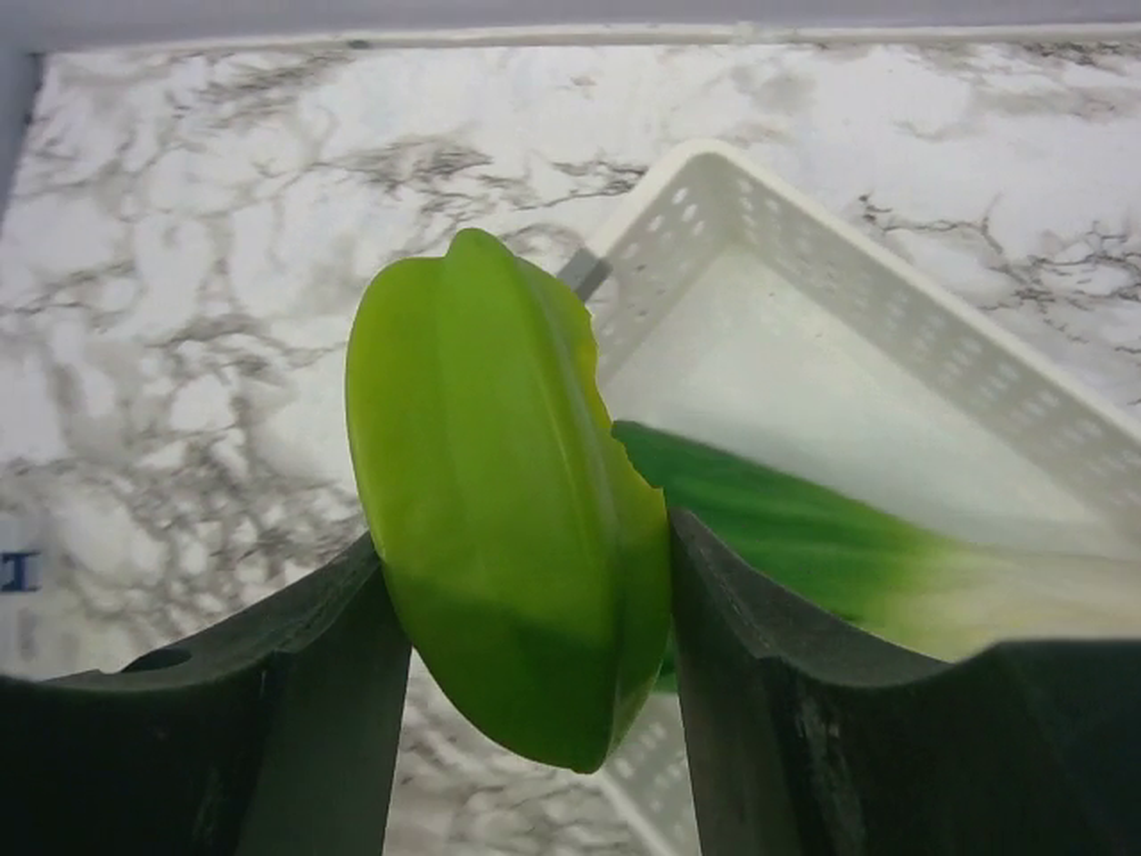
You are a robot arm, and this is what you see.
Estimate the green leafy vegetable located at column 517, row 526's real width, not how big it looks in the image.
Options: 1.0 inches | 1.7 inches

1.7 inches

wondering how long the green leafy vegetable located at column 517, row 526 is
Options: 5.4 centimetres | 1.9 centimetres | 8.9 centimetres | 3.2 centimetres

8.9 centimetres

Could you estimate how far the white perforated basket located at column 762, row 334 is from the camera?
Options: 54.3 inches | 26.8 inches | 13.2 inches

13.2 inches

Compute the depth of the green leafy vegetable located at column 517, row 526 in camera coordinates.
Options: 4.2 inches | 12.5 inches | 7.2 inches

4.2 inches

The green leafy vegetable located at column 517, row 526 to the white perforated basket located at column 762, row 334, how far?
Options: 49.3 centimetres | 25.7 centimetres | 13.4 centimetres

25.7 centimetres

